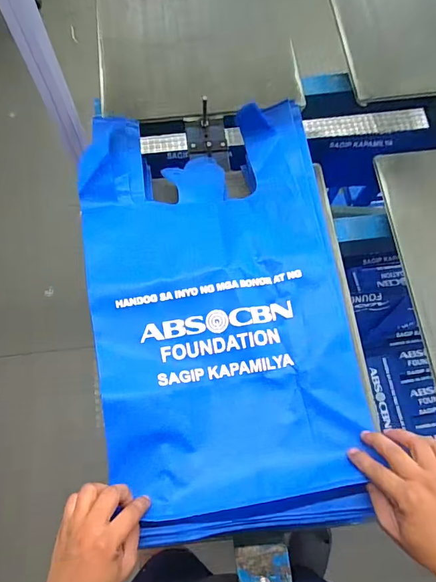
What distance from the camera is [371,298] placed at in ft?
3.327

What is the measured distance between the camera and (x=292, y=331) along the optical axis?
0.525m

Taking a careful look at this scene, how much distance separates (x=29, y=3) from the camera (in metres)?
0.518

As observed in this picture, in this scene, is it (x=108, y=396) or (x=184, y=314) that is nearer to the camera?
(x=108, y=396)

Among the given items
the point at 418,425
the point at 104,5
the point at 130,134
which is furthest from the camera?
the point at 418,425

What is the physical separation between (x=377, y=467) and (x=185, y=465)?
220 mm

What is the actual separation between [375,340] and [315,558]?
2.405 feet

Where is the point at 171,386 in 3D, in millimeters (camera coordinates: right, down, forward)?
(-60, 124, 494)

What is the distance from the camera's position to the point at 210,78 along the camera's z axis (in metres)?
0.805

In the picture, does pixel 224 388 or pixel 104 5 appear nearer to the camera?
pixel 224 388

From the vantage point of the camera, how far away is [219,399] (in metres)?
0.502

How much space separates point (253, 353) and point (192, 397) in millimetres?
98

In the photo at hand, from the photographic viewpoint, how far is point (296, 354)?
51.5cm

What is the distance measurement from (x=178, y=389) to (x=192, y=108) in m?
0.571

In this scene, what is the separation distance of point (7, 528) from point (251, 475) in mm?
1286

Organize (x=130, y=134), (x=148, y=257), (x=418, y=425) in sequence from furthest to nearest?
(x=418, y=425)
(x=130, y=134)
(x=148, y=257)

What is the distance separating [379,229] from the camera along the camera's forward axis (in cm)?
78.2

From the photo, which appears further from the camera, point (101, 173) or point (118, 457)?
point (101, 173)

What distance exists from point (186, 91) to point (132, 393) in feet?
1.981

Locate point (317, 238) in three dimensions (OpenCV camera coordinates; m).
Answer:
(0.136, -0.070, 0.556)

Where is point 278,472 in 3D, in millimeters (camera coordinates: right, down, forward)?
(74, 223, 467)

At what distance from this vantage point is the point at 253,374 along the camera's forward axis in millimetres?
512

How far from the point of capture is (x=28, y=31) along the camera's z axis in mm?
526
